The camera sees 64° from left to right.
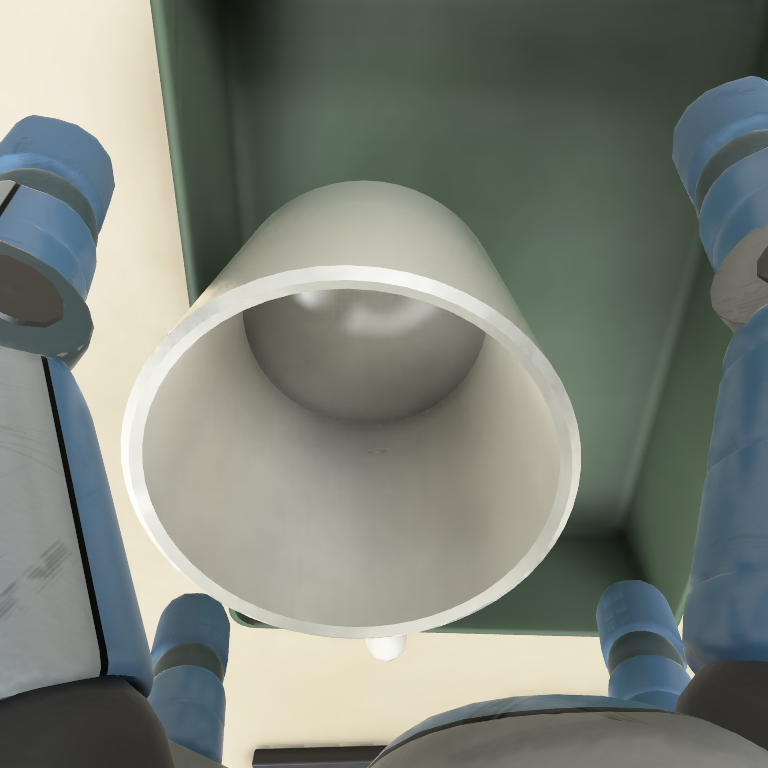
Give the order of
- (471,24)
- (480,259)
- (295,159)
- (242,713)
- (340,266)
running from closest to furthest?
(340,266) < (480,259) < (471,24) < (295,159) < (242,713)

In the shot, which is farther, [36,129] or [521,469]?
[521,469]

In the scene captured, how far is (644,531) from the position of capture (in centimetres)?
30.0

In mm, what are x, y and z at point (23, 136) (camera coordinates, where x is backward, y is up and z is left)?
(-108, 44, 64)

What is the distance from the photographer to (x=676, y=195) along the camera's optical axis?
246 mm

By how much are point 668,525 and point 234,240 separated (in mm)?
226

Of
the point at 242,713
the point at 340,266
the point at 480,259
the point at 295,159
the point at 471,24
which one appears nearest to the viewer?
the point at 340,266

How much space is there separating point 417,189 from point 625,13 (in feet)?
0.308

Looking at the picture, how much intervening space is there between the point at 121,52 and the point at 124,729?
0.802 feet

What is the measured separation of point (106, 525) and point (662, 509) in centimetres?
27.4

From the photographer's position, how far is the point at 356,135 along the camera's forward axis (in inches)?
9.27

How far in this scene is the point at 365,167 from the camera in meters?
0.241

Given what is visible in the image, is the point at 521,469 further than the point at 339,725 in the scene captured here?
No

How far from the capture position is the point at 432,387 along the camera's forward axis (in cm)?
20.6

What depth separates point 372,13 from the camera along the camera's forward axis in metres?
0.216

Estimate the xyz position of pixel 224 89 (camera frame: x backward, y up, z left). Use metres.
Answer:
(-0.221, 0.107, 0.058)

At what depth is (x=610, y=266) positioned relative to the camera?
0.853 ft

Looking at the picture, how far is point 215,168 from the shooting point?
21.2cm

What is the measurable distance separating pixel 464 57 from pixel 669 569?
9.09 inches

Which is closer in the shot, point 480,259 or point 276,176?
point 480,259

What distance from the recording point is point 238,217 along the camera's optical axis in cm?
24.7

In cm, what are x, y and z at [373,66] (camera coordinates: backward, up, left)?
(-22.4, 11.7, 0.4)

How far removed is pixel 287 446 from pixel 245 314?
4.4 cm
